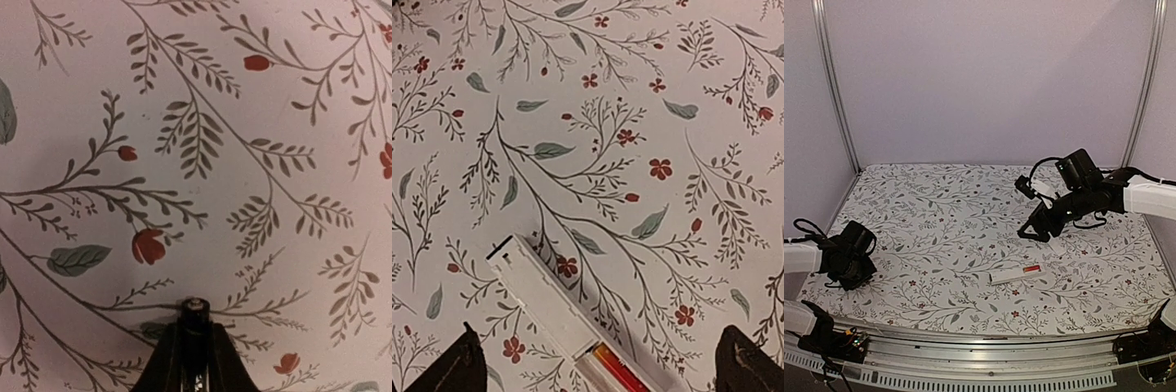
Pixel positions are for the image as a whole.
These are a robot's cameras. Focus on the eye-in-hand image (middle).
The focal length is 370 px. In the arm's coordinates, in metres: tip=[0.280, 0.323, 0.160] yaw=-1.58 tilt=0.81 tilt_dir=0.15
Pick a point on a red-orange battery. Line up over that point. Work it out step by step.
Red-orange battery: at (620, 375)
Where the gripper would land: (636, 313)
Error right in the picture ~ -0.009 m
Error up in the picture ~ -0.039 m
Picture right, in the arm's axes = (cos(yaw), sin(yaw)) = (cos(-1.58), sin(-1.58)) = (-0.009, -1.000)
Picture up, in the arm's axes = (-sin(yaw), cos(yaw)) = (1.000, -0.009)
Move = error right * picture right + error up * picture up = -0.009 * (-0.009, -1.000) + (-0.039) * (1.000, -0.009) = (-0.039, 0.009) m
Goal = tip + move = (0.280, 0.323) + (-0.039, 0.009) = (0.241, 0.332) m
Length of the move = sqrt((-0.039)**2 + 0.009**2) = 0.040 m
Lined up before moving (within 0.02 m)? 0.040 >= 0.02, so no
